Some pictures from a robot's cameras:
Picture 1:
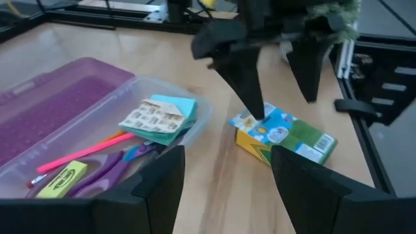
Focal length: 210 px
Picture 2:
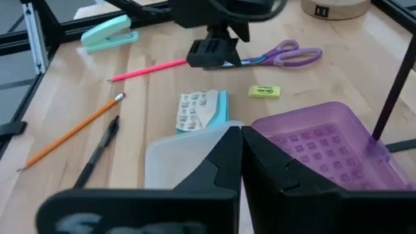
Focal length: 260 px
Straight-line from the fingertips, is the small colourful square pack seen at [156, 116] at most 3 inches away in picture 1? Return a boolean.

False

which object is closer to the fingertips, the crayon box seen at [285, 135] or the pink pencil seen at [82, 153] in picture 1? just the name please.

crayon box

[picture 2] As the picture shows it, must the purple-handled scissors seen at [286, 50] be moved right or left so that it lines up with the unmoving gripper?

left

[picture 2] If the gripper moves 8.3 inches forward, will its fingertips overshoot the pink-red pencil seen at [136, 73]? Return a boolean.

False

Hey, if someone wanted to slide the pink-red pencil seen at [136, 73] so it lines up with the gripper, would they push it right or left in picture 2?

right

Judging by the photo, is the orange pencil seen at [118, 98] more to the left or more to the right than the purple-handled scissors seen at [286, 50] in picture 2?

left

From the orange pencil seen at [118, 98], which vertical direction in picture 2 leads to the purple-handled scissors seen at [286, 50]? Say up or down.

up

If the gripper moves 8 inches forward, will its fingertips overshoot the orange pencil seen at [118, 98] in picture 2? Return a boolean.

False

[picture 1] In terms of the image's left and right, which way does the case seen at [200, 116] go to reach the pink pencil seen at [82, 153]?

left

